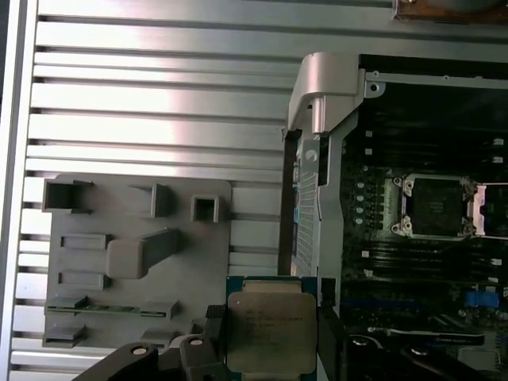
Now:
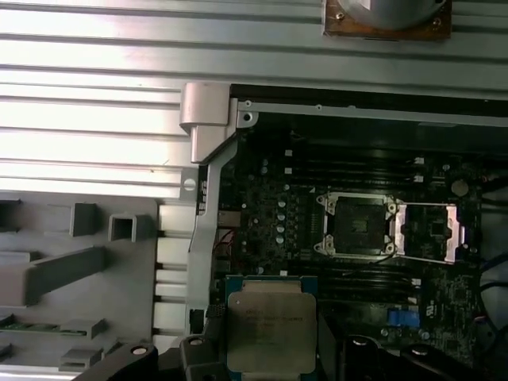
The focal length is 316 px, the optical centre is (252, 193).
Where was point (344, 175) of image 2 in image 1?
[421, 156]
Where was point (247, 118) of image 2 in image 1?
[374, 89]
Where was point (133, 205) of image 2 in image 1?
[209, 187]
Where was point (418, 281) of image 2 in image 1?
[499, 261]
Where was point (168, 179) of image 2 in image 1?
[240, 162]
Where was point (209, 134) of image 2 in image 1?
[337, 104]
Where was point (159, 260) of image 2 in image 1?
[232, 243]
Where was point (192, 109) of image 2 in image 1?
[320, 79]
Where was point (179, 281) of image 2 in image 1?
[252, 264]
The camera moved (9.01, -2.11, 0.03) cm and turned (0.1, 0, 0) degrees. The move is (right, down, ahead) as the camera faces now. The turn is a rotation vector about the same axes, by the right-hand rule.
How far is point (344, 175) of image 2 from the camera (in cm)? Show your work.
In image 1: (421, 156)
Lens distortion: small
Corrected for the turn = (421, 156) rotated by (-0.1, 0, 0) degrees = (421, 157)
Shift in x = 421 - 344 = 77 px
Pixels from centre = 421 - 252 = 169 px
Depth = (focal length * move right - pixels from centre * move ahead) / shift = (316 * 9.01 - 169 * 0.03) / 77 = (2847.16 - 5.07) / 77 = 2842.09 / 77 = 36.9 cm
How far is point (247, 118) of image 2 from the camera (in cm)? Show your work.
In image 1: (374, 89)
Lens distortion: small
Corrected for the turn = (374, 89) rotated by (-0.1, 0, 0) degrees = (374, 90)
Shift in x = 374 - 247 = 127 px
Pixels from centre = 374 - 252 = 122 px
Depth = (focal length * move right - pixels from centre * move ahead) / shift = (316 * 9.01 - 122 * 0.03) / 127 = (2847.16 - 3.66) / 127 = 2843.5 / 127 = 22.4 cm
